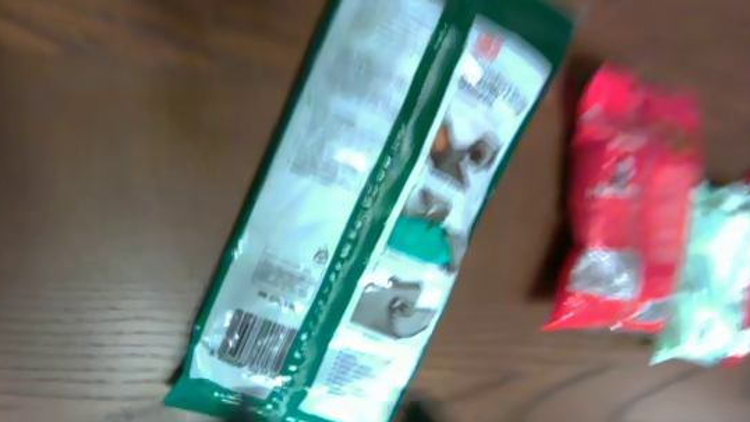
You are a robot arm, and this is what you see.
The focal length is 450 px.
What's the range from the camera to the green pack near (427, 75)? 249 millimeters
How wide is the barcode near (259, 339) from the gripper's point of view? 35 millimeters
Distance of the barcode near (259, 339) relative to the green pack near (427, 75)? 174 millimeters
